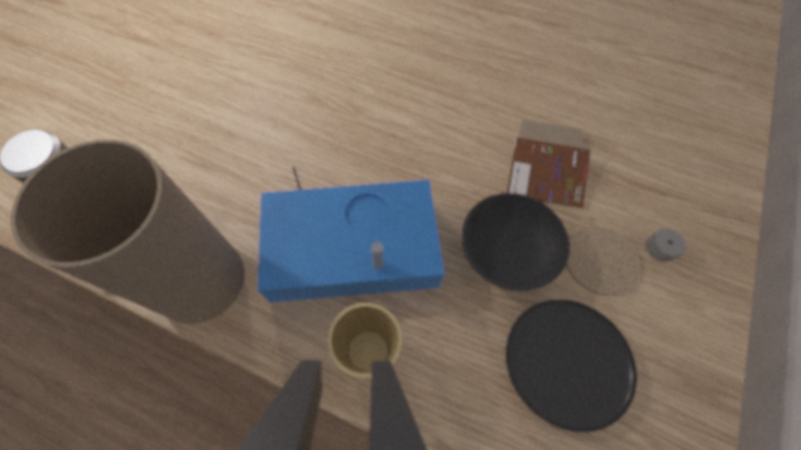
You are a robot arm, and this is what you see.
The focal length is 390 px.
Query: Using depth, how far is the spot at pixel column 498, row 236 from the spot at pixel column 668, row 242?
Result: 19.3cm
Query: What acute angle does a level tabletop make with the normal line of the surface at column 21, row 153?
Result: 90°
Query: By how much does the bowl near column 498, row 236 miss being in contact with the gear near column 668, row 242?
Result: 10.6cm
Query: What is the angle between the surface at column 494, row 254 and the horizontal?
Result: 0°
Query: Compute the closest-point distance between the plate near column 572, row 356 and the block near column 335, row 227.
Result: 8.7cm
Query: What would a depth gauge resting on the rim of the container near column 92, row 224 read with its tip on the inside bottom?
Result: 18.0cm
